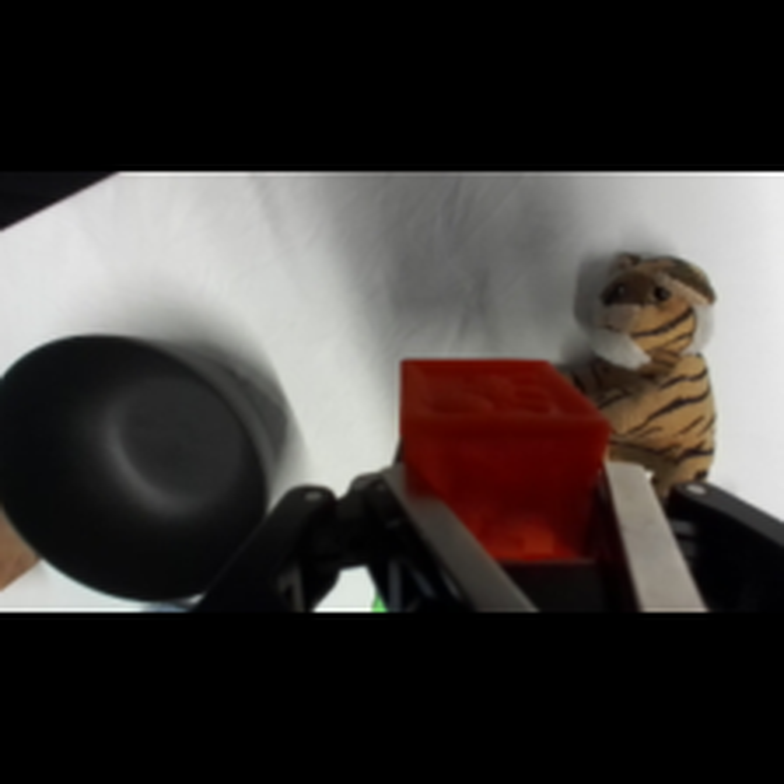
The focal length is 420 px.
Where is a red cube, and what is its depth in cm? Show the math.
Position in the image: (512, 449)
Opposite edges: (407, 462), (600, 462)
Size in the image = 600 − 407 = 193 px
True size ≈ 5.0 cm
Depth = focal length × true size ÷ size in the image = 420 × 5.0 ÷ 193 = 10.9 cm
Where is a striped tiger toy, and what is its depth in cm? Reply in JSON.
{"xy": [649, 334], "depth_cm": 20.5}
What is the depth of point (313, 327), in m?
0.27
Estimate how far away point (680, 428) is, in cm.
21.1
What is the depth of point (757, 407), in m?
0.26
